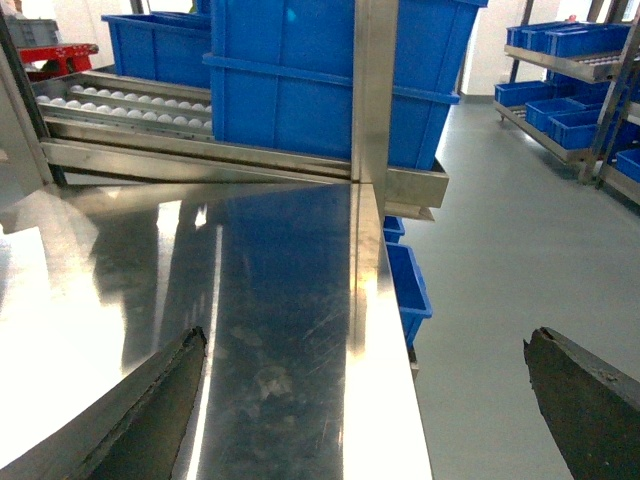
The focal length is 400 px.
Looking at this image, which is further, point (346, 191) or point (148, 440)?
point (346, 191)

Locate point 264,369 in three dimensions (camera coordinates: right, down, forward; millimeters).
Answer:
(-56, 108, 359)

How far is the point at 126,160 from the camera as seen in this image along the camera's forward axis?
748 millimetres

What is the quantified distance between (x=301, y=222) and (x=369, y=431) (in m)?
0.372

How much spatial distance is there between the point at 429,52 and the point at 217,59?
38.0 centimetres

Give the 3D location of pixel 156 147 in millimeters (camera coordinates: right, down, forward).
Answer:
(-330, -198, 772)

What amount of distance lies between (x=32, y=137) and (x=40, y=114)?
0.156ft

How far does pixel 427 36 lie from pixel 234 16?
34.0 centimetres

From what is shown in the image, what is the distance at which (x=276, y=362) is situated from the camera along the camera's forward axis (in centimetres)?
36.7

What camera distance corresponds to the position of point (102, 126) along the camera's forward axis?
76.4cm

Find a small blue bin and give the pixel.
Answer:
[408,285]

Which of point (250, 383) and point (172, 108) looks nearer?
point (250, 383)

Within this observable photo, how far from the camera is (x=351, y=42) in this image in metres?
0.704

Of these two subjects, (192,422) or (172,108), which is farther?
(172,108)

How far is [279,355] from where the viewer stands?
37.4 centimetres

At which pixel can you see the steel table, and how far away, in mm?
[279, 299], 449 mm

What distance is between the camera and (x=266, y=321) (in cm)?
41.6

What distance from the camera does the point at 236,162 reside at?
0.782m

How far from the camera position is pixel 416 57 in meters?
0.711
